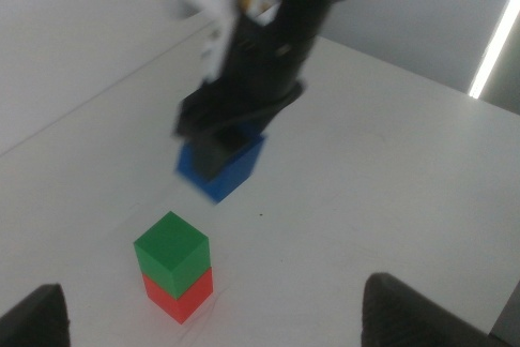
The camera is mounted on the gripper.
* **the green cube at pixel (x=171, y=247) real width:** 6.8 centimeters
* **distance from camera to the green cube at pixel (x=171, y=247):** 44.6 centimeters
